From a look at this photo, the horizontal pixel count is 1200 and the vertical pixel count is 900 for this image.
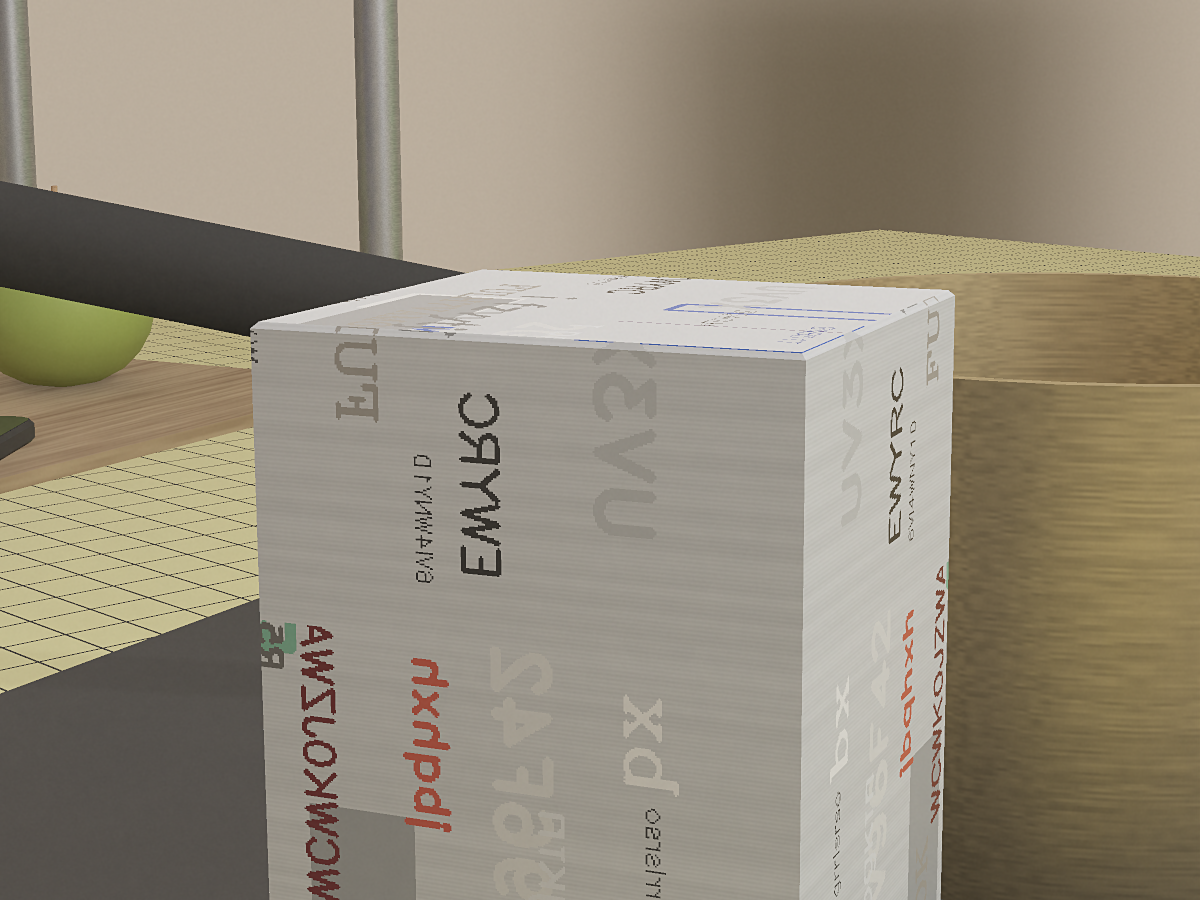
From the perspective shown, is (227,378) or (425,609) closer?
(425,609)

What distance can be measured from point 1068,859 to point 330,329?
18.6cm

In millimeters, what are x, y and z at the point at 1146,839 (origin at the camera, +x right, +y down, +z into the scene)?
(95, 68, 400)

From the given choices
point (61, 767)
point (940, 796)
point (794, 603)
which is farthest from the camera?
point (61, 767)

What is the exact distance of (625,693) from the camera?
10.94 inches

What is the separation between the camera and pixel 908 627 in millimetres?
310

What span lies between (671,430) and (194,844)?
0.209m

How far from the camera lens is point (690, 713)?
275 millimetres

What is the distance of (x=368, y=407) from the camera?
28.5 centimetres

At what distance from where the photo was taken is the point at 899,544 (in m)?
0.303

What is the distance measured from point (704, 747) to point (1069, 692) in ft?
0.459

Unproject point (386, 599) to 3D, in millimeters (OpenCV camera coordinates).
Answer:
(-27, 19, 289)

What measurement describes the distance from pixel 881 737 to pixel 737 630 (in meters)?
0.040

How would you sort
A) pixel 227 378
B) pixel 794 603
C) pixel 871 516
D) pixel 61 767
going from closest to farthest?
pixel 794 603 → pixel 871 516 → pixel 61 767 → pixel 227 378

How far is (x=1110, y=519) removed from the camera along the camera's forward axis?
389 mm

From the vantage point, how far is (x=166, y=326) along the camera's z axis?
1175mm

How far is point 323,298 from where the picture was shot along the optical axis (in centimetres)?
47.2

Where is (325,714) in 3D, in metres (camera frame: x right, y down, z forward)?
(-0.035, 0.034, 0.296)

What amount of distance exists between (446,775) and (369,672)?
0.053 feet

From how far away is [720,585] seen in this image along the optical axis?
0.887 ft

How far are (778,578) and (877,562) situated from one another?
3.0 cm

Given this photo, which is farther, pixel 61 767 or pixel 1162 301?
pixel 1162 301

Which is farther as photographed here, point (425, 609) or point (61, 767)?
point (61, 767)
